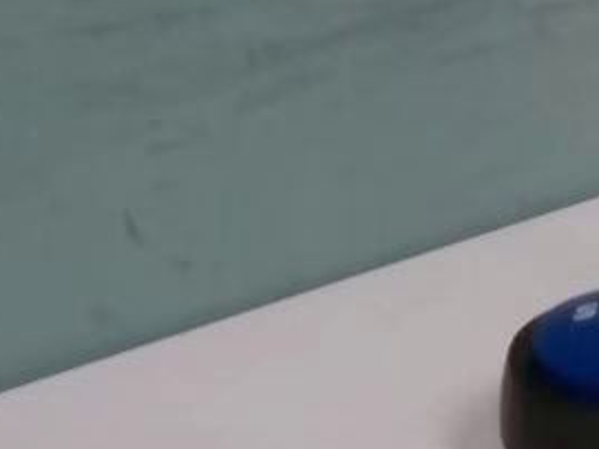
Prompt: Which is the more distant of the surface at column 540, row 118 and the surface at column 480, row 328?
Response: The surface at column 540, row 118 is further away.

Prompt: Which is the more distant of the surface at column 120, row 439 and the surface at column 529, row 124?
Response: The surface at column 529, row 124 is further away.

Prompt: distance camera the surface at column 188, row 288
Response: I'd say 52.7 cm.

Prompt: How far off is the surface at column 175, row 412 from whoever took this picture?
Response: Somewhere near 46.3 cm.

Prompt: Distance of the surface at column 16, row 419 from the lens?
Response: Depth: 47.7 cm.

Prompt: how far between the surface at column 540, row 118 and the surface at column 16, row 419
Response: Approximately 25.2 cm.

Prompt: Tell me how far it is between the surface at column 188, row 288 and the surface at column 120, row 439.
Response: Just about 9.3 cm.

